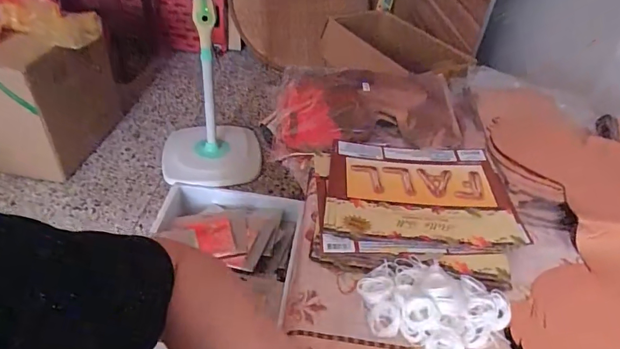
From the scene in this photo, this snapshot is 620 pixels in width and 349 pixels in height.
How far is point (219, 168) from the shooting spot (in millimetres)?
1486

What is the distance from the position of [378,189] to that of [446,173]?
3.73 inches

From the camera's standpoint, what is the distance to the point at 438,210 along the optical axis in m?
0.469

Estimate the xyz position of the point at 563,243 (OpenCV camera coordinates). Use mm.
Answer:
(293, 80, 493)

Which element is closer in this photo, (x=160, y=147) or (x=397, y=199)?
(x=397, y=199)

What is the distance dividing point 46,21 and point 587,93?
1574 millimetres

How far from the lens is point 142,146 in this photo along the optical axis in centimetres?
154.0

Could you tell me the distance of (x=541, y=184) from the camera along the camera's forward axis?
53.8cm

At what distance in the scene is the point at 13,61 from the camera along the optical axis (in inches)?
47.39

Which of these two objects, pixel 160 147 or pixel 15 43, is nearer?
pixel 15 43

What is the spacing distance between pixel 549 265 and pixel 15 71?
54.11 inches

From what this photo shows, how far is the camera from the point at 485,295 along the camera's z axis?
0.404m

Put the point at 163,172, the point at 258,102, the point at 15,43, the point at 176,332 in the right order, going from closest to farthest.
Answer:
the point at 176,332, the point at 15,43, the point at 163,172, the point at 258,102

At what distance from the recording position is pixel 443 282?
388 millimetres

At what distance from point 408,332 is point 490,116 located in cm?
37.2

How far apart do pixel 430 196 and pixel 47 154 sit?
128.3 centimetres

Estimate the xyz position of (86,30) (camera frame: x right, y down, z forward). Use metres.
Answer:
(-0.695, -0.450, 1.314)

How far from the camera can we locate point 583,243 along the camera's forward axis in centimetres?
47.4

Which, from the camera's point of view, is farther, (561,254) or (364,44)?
(364,44)

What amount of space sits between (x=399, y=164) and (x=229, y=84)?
5.105ft

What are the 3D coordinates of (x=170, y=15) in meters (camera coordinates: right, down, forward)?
(-0.606, -0.693, 1.836)

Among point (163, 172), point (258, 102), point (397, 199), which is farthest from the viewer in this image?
point (258, 102)

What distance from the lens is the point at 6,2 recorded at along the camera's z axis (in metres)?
1.197
